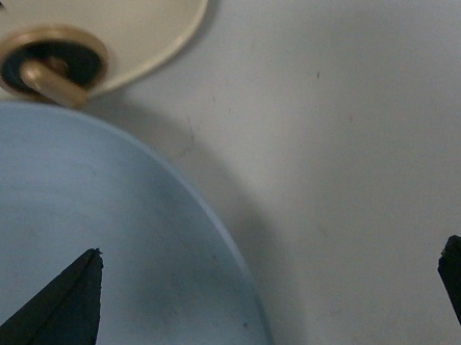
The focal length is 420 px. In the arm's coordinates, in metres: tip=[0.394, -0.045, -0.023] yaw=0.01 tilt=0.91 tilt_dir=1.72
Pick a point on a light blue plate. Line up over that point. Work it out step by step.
Light blue plate: pixel (13, 236)
Where the gripper would land: (268, 277)
Gap right in the picture ≈ -0.105 m
Gap up in the picture ≈ 0.015 m
Picture right, in the arm's axes = (cos(yaw), sin(yaw)) = (cos(0.01), sin(0.01)) = (1.000, 0.010)
Picture up, in the arm's axes = (-sin(yaw), cos(yaw)) = (-0.010, 1.000)
Move = gap right × picture right + gap up × picture up = -0.105 × (1.000, 0.010) + 0.015 × (-0.010, 1.000) = (-0.105, 0.014) m
New position = tip + move = (0.394, -0.045) + (-0.105, 0.014) = (0.289, -0.031) m
Length of the move = √((-0.105)² + 0.014²) = 0.106 m
Lined up already (within 0.02 m)? 0.106 ≥ 0.02, so no
